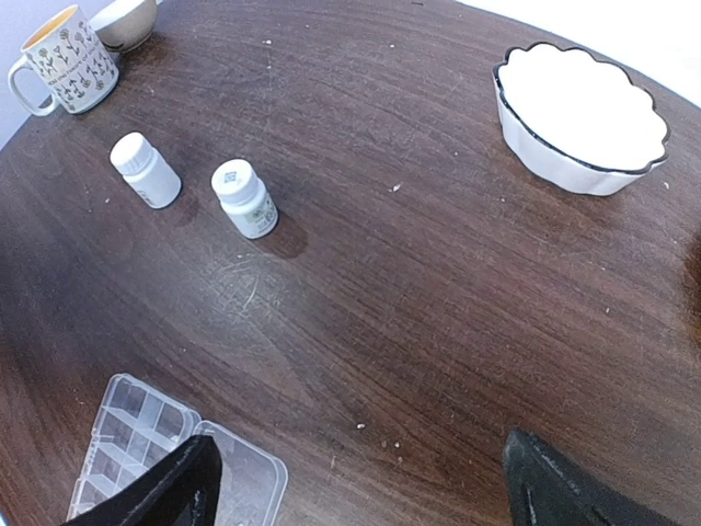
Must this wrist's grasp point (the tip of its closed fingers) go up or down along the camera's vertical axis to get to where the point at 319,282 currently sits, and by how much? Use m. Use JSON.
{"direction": "up", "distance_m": 0.042}

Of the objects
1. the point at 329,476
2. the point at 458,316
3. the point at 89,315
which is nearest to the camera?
the point at 329,476

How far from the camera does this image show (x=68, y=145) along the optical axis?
1.092ft

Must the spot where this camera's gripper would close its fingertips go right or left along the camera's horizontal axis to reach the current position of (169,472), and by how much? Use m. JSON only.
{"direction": "left", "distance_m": 0.043}

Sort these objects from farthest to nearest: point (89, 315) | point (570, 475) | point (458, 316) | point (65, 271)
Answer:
point (65, 271) > point (89, 315) > point (458, 316) > point (570, 475)

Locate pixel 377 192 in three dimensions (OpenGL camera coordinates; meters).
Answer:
(0.014, 0.046, -0.246)

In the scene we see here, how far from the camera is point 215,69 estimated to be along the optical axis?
34.3cm

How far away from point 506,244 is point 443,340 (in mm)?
73

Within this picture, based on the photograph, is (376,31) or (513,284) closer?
(513,284)

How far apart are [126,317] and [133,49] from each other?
1.395ft

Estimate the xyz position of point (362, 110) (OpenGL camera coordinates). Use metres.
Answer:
(0.005, 0.121, -0.284)

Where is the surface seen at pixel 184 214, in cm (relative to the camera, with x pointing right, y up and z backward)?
(-12.9, 3.5, -25.9)

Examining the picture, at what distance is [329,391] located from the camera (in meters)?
0.193

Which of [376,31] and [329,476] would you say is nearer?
[329,476]

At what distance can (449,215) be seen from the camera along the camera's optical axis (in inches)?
9.16

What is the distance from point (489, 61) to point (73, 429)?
0.460 meters

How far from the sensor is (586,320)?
0.191 m

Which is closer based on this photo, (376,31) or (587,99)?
(587,99)

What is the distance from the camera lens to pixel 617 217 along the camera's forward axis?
0.713 ft

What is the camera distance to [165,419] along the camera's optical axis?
7.09 inches

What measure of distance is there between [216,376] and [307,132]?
0.627ft

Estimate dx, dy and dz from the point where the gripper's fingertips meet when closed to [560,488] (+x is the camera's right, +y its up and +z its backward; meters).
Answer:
(0.042, 0.006, 0.032)

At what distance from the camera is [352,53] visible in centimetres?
32.4

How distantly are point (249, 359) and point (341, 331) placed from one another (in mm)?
57

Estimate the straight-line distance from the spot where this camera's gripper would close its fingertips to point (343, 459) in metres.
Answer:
0.098

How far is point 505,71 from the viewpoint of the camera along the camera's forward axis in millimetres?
230

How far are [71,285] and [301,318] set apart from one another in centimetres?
20.6
